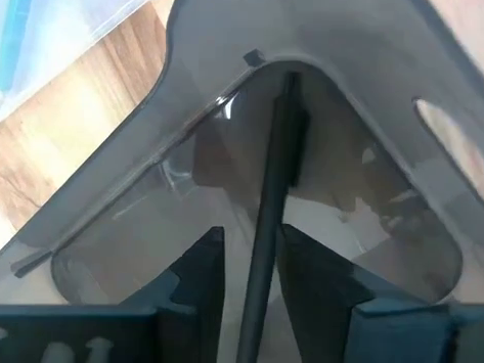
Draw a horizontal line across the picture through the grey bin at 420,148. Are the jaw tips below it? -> yes
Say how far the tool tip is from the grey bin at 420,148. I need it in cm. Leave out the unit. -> 7
